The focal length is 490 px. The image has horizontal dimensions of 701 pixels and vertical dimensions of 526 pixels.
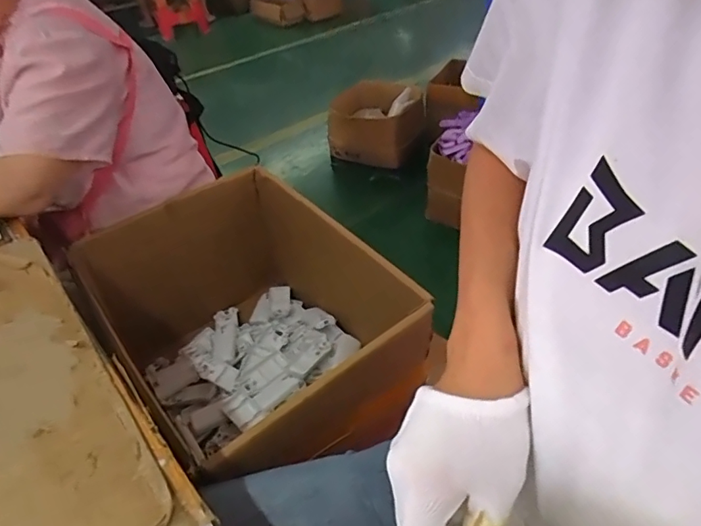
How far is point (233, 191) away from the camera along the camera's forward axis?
0.862m

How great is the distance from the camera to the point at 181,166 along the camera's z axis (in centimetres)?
89.8

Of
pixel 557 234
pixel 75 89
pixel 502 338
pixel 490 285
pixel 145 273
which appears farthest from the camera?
pixel 145 273

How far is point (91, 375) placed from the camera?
0.447m

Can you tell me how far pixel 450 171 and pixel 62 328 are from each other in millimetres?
1227

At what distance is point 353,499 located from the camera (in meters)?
0.474

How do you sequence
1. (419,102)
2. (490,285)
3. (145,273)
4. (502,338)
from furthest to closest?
(419,102), (145,273), (490,285), (502,338)

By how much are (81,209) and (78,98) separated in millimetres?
209

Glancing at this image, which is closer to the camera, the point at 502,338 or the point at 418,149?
the point at 502,338

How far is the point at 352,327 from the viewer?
2.841 feet

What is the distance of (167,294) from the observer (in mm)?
879

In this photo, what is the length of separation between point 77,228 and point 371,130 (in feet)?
3.710

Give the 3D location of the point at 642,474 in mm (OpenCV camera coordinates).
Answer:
(138, 100, 234)

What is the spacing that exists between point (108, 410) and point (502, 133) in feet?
1.272

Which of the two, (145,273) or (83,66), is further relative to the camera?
(145,273)

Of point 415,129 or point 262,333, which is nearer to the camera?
point 262,333

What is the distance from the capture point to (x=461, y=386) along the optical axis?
29.2 cm

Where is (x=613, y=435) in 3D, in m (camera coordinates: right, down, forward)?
(0.129, 0.085, 0.243)

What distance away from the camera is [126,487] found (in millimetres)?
362

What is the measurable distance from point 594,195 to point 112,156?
2.369ft

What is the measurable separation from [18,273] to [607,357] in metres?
0.590

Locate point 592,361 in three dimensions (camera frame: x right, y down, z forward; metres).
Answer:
(0.119, 0.048, 0.242)

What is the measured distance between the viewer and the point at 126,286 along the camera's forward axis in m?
0.810
